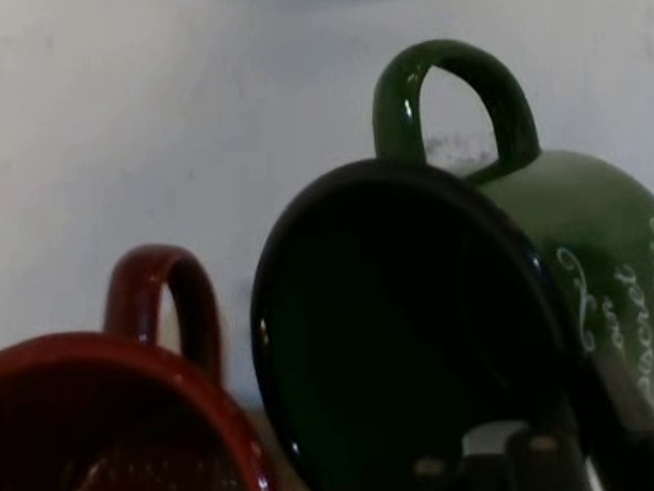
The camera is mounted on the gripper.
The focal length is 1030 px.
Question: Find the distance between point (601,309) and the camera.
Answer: The camera sees point (601,309) at a depth of 7.6 inches.

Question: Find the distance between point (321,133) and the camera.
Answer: The camera sees point (321,133) at a depth of 13.0 inches.

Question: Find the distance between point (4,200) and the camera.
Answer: The camera sees point (4,200) at a depth of 13.7 inches.

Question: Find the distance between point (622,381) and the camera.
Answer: The camera sees point (622,381) at a depth of 6.3 inches.

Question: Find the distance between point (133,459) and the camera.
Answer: The camera sees point (133,459) at a depth of 12.3 inches.

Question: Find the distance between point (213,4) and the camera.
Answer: The camera sees point (213,4) at a depth of 13.7 inches.

